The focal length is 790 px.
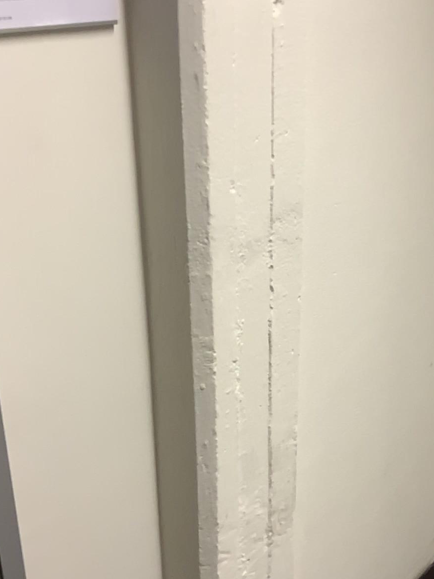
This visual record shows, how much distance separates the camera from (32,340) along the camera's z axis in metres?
1.07

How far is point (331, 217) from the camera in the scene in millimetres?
1338

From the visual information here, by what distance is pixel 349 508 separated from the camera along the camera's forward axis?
5.55ft

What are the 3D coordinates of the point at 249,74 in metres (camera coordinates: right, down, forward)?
(0.04, -0.29, 1.08)

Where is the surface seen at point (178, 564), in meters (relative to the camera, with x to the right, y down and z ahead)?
(-0.07, 0.48, 1.36)

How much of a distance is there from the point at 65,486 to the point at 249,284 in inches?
16.2

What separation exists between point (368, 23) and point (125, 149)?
0.48 meters

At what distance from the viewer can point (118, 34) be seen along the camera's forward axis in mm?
1053

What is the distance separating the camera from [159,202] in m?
1.13

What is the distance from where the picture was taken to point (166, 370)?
4.02 feet

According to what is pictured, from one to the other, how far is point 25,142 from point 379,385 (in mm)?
976

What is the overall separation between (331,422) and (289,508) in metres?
0.18

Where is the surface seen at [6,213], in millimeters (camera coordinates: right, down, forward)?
(-262, -95, 987)

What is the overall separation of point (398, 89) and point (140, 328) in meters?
0.65

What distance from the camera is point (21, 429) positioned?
1.09 metres

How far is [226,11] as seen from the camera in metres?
1.02

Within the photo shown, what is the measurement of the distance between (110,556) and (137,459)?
17 cm

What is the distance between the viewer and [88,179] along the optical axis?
1.07 m
